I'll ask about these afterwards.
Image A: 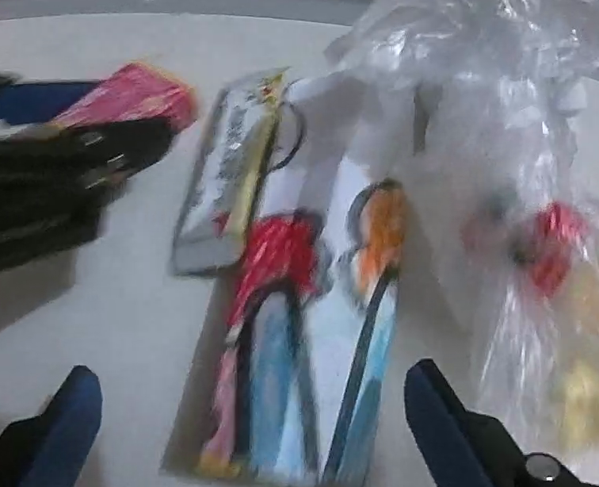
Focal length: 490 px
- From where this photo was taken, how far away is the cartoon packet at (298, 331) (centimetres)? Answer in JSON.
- {"answer_cm": 13.7}
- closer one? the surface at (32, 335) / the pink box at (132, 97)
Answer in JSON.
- {"answer": "surface at (32, 335)"}
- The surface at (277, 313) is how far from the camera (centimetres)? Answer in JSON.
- {"answer_cm": 14.1}
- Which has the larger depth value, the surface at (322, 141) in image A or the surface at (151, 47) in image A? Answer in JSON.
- {"answer": "surface at (151, 47) in image A"}
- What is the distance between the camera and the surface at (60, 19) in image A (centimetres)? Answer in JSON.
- {"answer_cm": 29.8}
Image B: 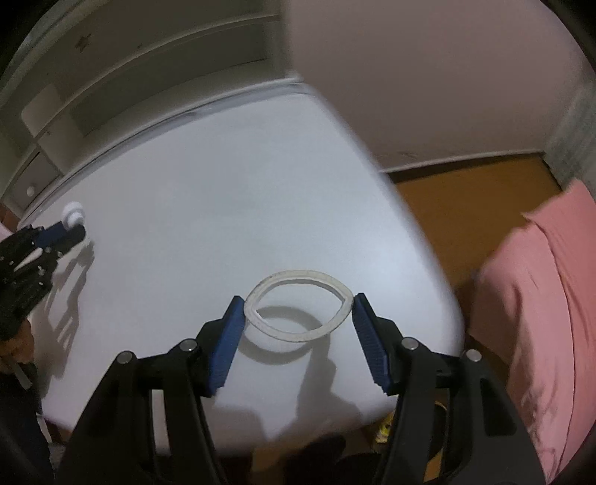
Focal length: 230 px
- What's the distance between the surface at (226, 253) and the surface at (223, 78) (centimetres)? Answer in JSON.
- {"answer_cm": 36.0}
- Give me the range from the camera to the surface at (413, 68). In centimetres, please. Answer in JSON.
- {"answer_cm": 48.0}
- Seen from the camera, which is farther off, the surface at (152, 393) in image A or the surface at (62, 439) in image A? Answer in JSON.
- {"answer": "surface at (152, 393) in image A"}
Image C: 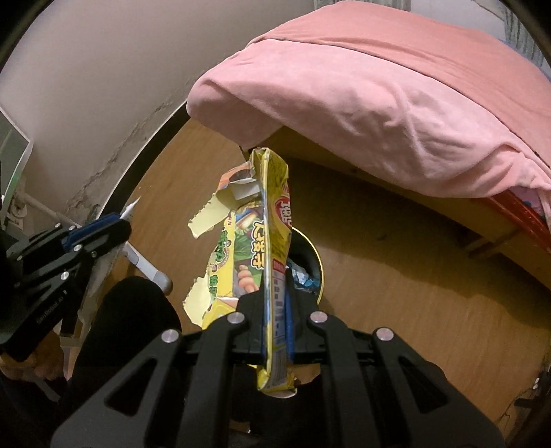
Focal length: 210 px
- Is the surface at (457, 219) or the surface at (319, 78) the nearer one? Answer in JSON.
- {"answer": "surface at (319, 78)"}
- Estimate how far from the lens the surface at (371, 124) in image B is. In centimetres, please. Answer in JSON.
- {"answer_cm": 65.2}
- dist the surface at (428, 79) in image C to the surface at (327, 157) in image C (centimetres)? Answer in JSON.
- {"answer_cm": 38.6}
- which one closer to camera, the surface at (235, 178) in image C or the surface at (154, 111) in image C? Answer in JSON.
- {"answer": "surface at (235, 178) in image C"}
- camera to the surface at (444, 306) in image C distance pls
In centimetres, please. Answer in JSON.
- {"answer_cm": 49.2}
